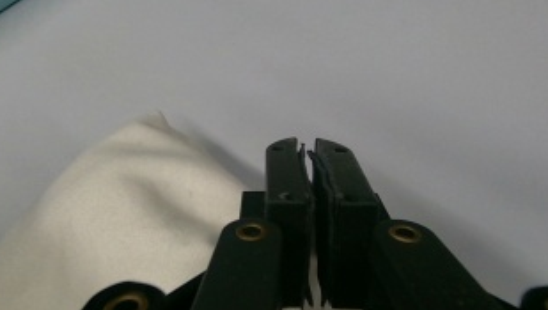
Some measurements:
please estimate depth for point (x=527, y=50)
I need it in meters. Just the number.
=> 0.182
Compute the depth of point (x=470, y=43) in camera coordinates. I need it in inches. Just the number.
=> 7.5
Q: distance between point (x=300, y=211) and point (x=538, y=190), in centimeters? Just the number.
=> 11.6
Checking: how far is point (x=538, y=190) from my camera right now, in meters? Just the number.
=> 0.145
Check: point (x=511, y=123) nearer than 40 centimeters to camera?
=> Yep
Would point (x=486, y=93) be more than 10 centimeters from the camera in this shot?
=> Yep
